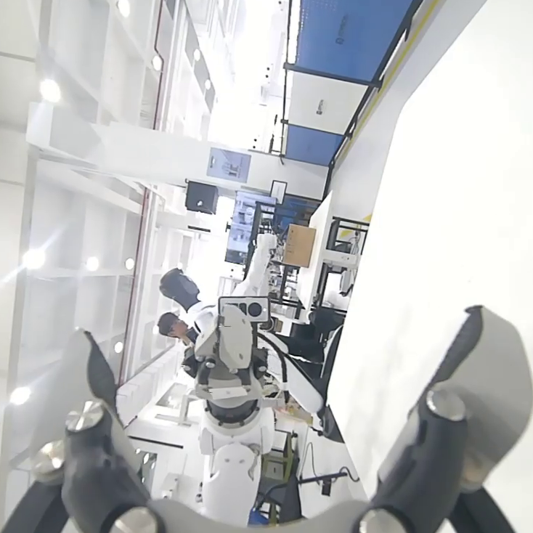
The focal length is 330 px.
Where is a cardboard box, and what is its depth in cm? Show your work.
Location: (298, 247)
Opposite edges: (295, 266), (303, 226)
Apparent size = √((303 - 295)² + (266 - 226)²) = 41 px
Physical size ≈ 23.0 cm
Depth = focal length × physical size / apparent size = 330 × 23.0 / 41 = 185.1 cm
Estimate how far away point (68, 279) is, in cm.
399.3
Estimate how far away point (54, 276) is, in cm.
370.9
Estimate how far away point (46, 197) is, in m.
3.462
